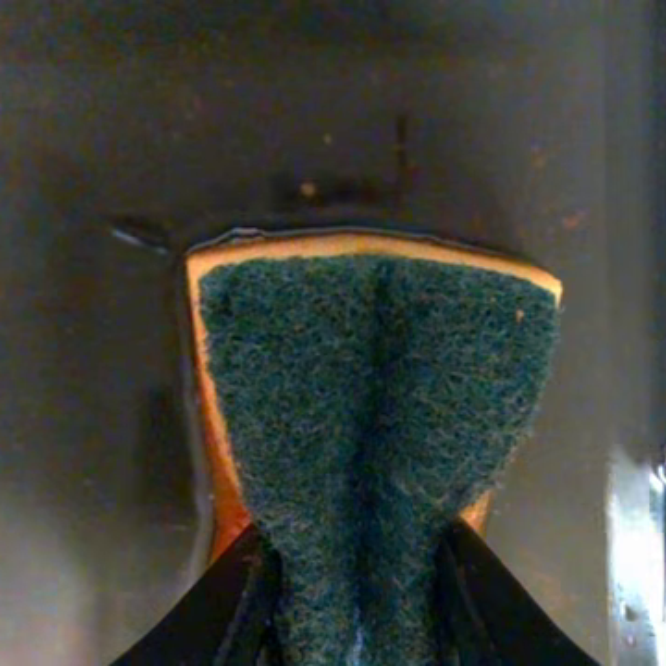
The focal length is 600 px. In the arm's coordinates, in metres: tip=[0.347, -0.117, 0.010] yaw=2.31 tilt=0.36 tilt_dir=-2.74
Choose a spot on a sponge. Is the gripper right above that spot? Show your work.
Sponge: at (382, 387)
Where the gripper would land: (353, 546)
Offset right in the picture ≈ 0.004 m
Offset up in the picture ≈ 0.026 m
Picture right, in the arm's axes = (cos(yaw), sin(yaw)) = (cos(2.31), sin(2.31)) = (-0.674, 0.739)
Picture up, in the arm's axes = (-sin(yaw), cos(yaw)) = (-0.739, -0.674)
Move = offset right × picture right + offset up × picture up = 0.004 × (-0.674, 0.739) + 0.026 × (-0.739, -0.674) = (-0.022, -0.015) m
Target = tip + move = (0.347, -0.117) + (-0.022, -0.015) = (0.325, -0.132) m
Distance to move = √((-0.022)² + (-0.015)²) = 0.027 m
Lined up (within 0.02 m)? 0.027 ≥ 0.02, so no
